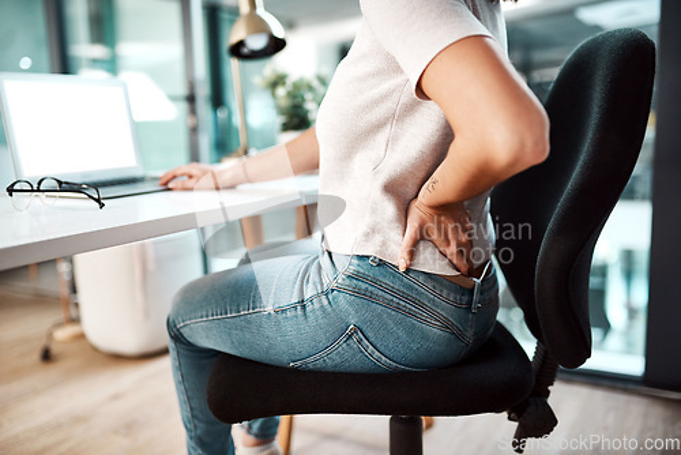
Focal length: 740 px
The distance between the lens and the black chair backrest at (574, 187) is 93.0 centimetres.
The straight-line distance between the black chair backrest at (574, 187) and the black chair seat at (375, 391) is 36.6 centimetres.
The black chair seat at (375, 391) is at a depth of 96.4 centimetres.
The range from the camera to the jeans belt loop at (477, 288) is 99.2 centimetres.
